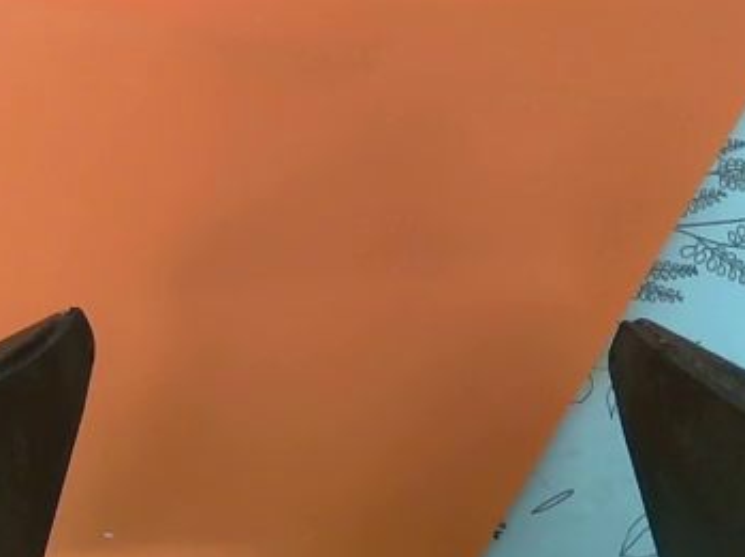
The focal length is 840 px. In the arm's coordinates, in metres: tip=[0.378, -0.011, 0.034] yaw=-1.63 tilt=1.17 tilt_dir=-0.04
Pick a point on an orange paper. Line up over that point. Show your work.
Orange paper: pixel (205, 84)
Where the gripper would land: (354, 358)
Offset right in the image ≈ -0.034 m
Offset up in the image ≈ 0.061 m
Image right, in the arm's axes = (cos(yaw), sin(yaw)) = (cos(-1.63), sin(-1.63)) = (-0.059, -0.998)
Image up, in the arm's axes = (-sin(yaw), cos(yaw)) = (0.998, -0.059)
Move = offset right × image right + offset up × image up = -0.034 × (-0.059, -0.998) + 0.061 × (0.998, -0.059) = (0.063, 0.030) m
New position = tip + move = (0.378, -0.011) + (0.063, 0.030) = (0.441, 0.019) m
Distance to move = √(0.063² + 0.030²) = 0.070 m
Lined up before the move (within 0.02 m)? 0.070 ≥ 0.02, so no
